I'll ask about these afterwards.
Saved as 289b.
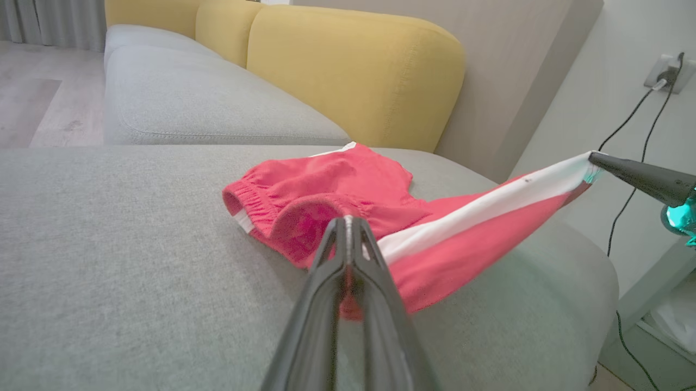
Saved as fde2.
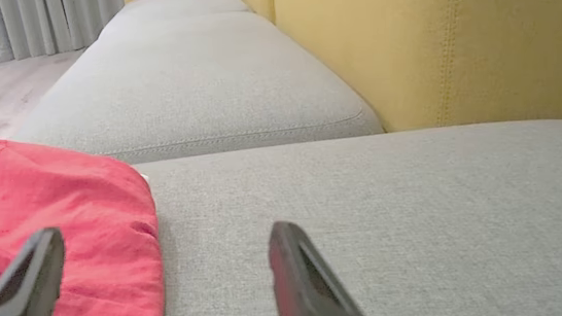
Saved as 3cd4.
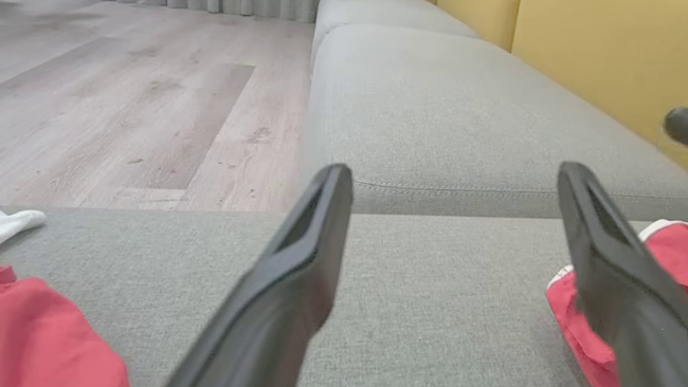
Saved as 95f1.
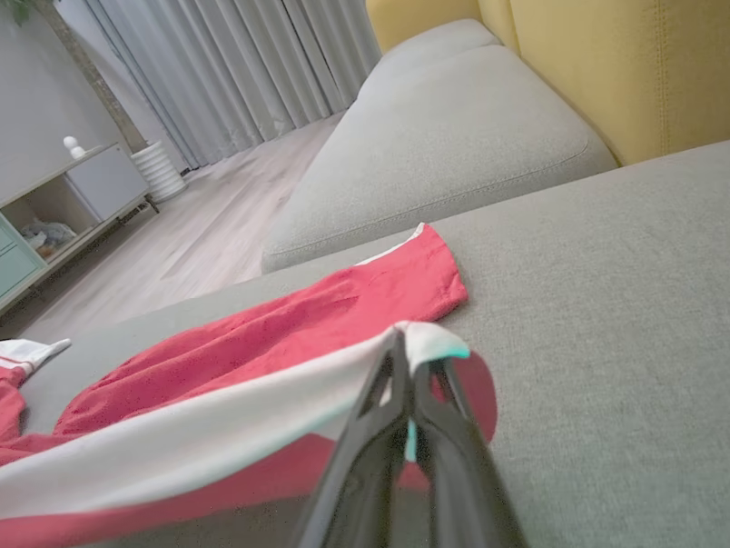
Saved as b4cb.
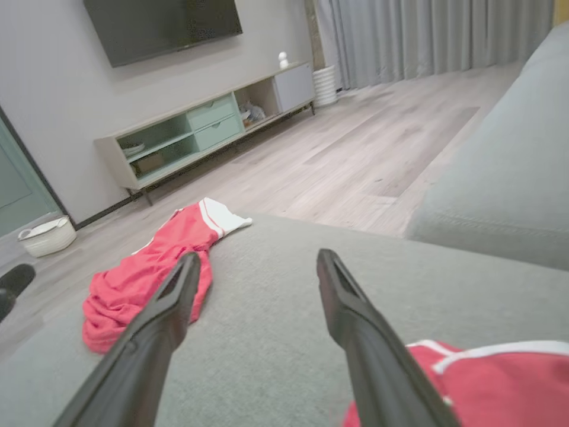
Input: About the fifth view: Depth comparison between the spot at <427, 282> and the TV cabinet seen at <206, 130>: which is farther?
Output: the TV cabinet seen at <206, 130>
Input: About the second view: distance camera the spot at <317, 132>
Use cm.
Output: 69.4 cm
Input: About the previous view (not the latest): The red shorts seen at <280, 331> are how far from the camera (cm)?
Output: 36.2 cm
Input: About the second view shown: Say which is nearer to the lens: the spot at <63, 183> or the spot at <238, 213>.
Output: the spot at <63, 183>
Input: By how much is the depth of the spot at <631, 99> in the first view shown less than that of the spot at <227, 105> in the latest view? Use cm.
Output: 158.5 cm
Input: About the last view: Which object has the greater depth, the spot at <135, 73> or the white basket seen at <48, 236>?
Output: the spot at <135, 73>
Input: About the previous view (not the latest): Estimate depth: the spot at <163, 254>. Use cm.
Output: 234.3 cm
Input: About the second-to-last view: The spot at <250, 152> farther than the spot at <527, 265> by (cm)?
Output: 351.6 cm
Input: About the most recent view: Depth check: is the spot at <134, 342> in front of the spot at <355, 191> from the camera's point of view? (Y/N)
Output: Y
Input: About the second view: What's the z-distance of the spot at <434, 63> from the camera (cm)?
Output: 66.2 cm
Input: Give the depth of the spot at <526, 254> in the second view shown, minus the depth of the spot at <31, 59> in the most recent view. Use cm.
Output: -135.0 cm
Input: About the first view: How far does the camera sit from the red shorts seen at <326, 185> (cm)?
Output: 30.2 cm
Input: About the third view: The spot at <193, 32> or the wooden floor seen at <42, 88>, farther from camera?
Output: the spot at <193, 32>
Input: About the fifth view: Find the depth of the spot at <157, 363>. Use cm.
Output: 6.6 cm
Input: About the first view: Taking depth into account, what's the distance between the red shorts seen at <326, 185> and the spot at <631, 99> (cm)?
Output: 101.1 cm
